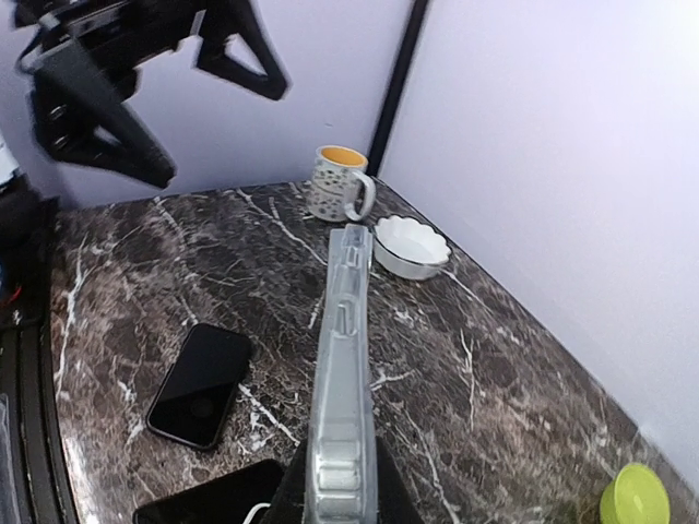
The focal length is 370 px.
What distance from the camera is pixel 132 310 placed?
419 millimetres

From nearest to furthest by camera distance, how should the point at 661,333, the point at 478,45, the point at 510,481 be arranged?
the point at 510,481, the point at 661,333, the point at 478,45

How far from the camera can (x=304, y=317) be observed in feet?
1.595

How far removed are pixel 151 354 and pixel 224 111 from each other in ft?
1.542

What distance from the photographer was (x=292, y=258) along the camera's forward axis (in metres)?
0.578

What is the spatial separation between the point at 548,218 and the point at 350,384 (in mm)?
639

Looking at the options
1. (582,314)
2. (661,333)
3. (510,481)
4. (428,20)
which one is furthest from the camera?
(428,20)

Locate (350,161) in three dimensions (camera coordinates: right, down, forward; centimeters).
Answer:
(2.0, -18.7, 66.8)

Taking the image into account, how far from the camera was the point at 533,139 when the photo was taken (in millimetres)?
578

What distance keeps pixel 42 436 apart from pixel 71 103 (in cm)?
33.3

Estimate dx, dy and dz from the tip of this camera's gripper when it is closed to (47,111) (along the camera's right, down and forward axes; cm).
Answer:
(-13.6, -12.2, 3.3)

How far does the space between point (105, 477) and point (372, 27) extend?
866 millimetres

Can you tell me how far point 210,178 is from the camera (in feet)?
2.346

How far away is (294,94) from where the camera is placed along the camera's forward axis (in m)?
0.700

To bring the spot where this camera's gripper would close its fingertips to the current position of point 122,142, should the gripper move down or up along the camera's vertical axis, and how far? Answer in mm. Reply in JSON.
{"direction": "up", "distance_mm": 102}

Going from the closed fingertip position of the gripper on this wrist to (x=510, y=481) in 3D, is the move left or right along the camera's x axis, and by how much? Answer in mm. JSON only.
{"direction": "right", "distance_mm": 196}

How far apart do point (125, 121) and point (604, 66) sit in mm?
648

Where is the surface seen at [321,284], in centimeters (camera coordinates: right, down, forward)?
(-2.6, 3.1, 54.5)

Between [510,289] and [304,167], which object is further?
[304,167]

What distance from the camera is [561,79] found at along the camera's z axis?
0.504m

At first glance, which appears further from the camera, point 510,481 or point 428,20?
point 428,20

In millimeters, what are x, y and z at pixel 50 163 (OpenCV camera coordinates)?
(-503, -174, 502)

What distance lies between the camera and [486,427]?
1.332 feet

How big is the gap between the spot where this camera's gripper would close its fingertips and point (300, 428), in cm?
29.6

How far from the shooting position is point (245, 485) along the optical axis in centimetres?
28.8

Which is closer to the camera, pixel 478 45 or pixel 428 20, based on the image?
pixel 478 45

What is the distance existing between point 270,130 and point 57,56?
0.649 meters
